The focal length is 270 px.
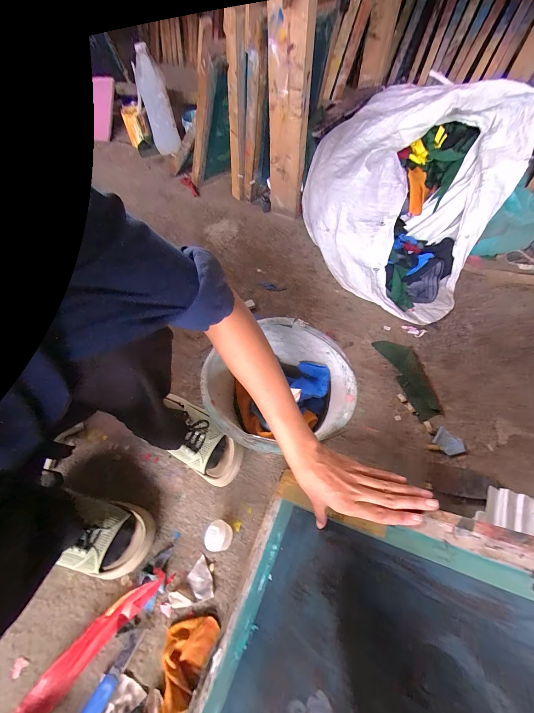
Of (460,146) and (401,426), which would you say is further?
(460,146)

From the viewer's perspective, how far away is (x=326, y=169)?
79.8cm

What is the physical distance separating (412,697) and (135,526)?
0.413 m

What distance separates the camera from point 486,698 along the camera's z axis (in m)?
0.205

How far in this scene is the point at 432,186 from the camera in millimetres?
776

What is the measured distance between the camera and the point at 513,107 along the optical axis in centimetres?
66.8

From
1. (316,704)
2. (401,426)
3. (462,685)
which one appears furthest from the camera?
(401,426)

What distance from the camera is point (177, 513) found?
49.5 cm

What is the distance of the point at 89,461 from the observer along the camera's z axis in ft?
1.778

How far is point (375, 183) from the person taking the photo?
0.681m

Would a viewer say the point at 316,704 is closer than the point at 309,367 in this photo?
Yes

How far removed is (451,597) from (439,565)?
24mm

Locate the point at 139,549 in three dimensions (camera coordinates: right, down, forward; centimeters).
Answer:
(-20.7, 31.2, 44.0)

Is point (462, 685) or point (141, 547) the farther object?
point (141, 547)

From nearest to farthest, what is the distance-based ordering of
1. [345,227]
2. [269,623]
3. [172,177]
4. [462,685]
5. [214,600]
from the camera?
[462,685] < [269,623] < [214,600] < [345,227] < [172,177]

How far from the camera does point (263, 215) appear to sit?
1002 millimetres

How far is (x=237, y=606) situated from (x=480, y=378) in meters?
0.652

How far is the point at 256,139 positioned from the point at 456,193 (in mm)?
619

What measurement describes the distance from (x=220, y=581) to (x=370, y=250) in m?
0.790

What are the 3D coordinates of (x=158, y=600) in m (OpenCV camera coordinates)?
(-0.171, 0.384, 0.429)

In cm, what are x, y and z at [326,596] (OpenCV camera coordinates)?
(7.0, 28.4, 32.1)

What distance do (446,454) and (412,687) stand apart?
37.8 centimetres

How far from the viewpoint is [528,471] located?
1.653 ft
